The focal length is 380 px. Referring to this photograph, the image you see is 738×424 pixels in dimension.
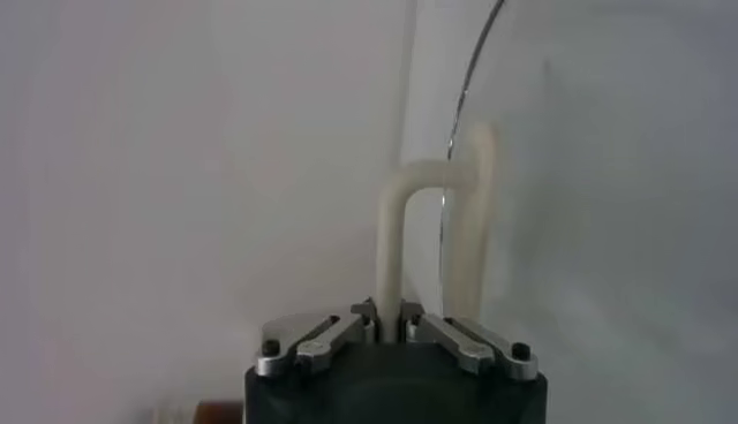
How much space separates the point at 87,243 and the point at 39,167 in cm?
10.6

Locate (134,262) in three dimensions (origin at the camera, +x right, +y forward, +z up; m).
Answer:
(-0.319, 0.508, -0.065)

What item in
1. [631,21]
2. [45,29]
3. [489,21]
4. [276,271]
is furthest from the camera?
[276,271]

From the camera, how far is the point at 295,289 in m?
0.57

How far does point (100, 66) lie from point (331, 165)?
0.898ft

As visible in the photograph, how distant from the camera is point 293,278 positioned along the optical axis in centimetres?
56.2

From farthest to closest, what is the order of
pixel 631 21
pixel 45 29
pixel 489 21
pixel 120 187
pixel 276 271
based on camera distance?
pixel 276 271
pixel 120 187
pixel 45 29
pixel 489 21
pixel 631 21

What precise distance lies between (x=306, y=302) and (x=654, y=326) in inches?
19.27

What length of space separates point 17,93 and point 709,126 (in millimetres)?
573

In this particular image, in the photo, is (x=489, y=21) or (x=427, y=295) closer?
(x=489, y=21)

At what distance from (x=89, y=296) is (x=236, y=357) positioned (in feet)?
0.75

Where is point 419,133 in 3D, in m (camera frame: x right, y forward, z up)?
(0.054, 0.422, 0.090)

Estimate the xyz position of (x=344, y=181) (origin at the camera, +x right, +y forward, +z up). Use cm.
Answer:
(-3.6, 50.9, 4.4)

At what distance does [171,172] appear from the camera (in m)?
0.47

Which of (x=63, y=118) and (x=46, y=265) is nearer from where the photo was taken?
(x=63, y=118)

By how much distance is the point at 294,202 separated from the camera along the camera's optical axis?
51.0cm

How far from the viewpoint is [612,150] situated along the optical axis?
0.17 m

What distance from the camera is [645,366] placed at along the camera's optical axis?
16.1 cm

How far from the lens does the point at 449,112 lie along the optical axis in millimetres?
345

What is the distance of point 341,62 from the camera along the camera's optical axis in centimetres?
44.3

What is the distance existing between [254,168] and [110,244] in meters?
0.22

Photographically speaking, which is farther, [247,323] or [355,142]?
[247,323]

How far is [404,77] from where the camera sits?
459 mm
